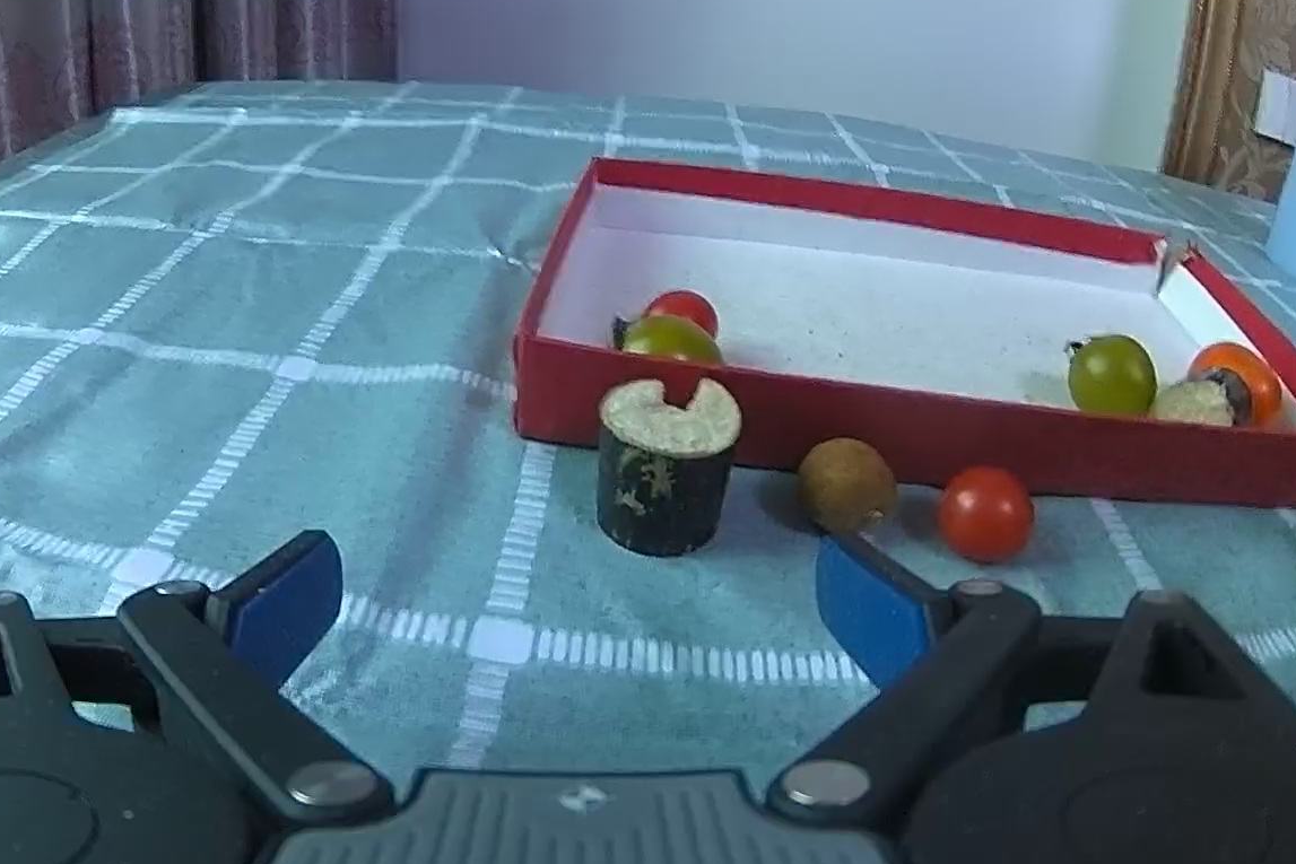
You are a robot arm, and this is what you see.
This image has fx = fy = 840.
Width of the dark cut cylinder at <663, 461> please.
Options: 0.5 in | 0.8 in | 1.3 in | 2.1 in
1.3 in
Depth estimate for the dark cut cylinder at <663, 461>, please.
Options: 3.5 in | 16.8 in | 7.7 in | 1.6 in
7.7 in
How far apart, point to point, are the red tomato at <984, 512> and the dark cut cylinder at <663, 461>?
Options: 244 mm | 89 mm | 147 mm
89 mm
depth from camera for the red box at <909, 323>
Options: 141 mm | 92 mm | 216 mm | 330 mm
330 mm
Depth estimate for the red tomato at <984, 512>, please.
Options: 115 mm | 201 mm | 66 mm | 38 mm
201 mm
